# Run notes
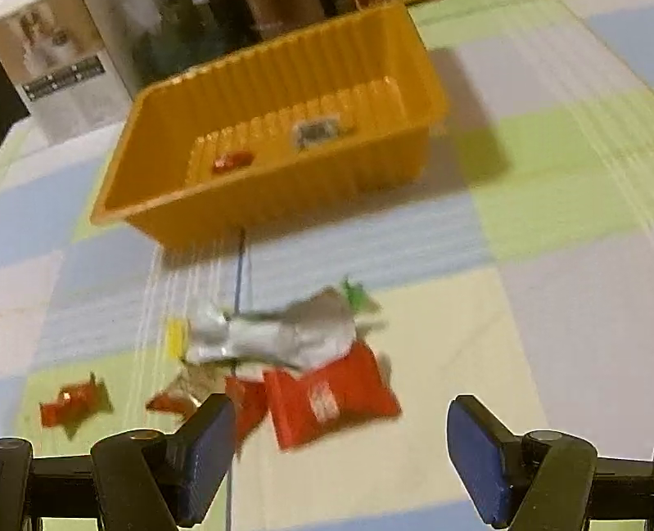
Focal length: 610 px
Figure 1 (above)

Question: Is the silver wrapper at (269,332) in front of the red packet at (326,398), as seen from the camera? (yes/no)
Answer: no

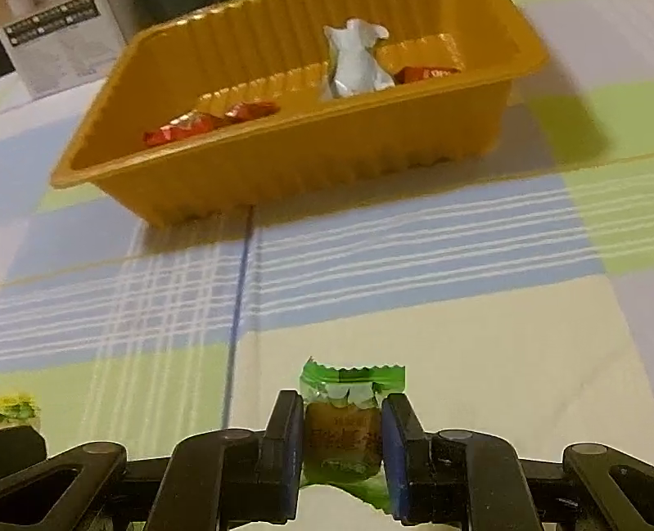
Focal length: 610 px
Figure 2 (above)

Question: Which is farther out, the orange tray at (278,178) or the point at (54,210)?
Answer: The point at (54,210) lies farther out.

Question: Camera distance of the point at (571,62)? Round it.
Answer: I'd say 37 cm.

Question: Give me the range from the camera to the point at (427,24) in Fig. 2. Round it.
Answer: Estimated at 43 cm.

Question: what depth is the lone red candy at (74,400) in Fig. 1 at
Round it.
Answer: The depth is 37 cm.

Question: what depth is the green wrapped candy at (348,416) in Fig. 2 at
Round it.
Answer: It's roughly 13 cm from the lens.

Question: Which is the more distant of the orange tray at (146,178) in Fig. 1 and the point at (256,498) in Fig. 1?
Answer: It would be the orange tray at (146,178) in Fig. 1.

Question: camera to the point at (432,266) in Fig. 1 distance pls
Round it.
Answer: Maybe 38 cm.

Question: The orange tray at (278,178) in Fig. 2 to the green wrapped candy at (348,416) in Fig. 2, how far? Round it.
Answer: I'd say 22 cm.

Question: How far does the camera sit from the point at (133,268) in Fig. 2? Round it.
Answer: Looks like 34 cm.

